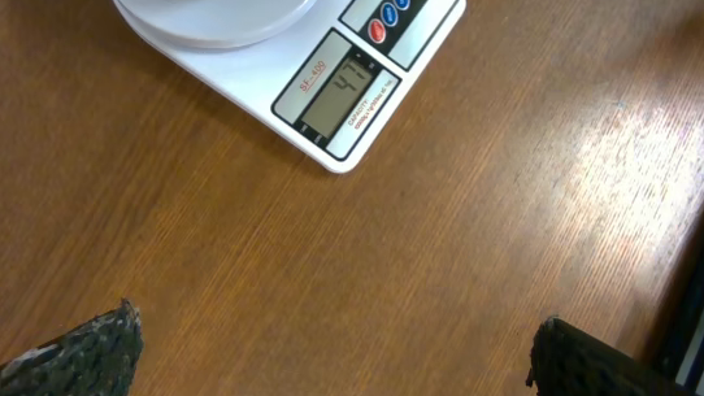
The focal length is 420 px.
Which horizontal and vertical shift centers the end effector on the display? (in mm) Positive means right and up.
(-6, 4)

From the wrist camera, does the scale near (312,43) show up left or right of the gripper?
left

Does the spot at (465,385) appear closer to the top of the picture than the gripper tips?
no

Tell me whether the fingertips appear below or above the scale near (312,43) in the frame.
below

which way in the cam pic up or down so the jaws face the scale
up

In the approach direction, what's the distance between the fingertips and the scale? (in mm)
206

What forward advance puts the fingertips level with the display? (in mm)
187

